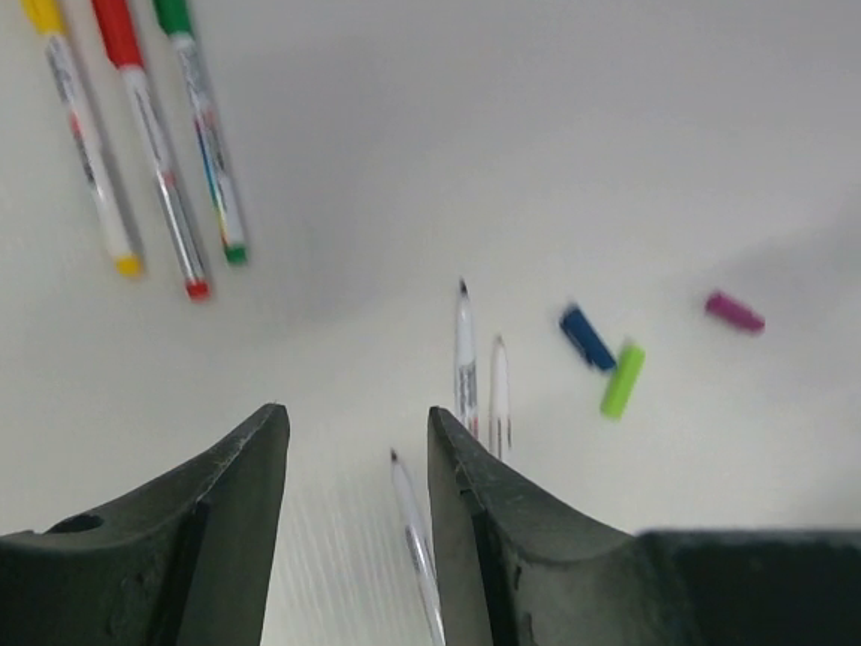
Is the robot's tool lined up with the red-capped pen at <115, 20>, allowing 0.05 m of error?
No

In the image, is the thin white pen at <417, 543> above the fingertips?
No

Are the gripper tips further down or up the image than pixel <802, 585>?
Up

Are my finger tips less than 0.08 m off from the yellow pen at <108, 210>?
No

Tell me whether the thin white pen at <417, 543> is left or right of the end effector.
Right

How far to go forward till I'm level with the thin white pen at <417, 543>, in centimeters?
3.2 cm

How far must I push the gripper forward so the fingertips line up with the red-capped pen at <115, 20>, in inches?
7.0 in

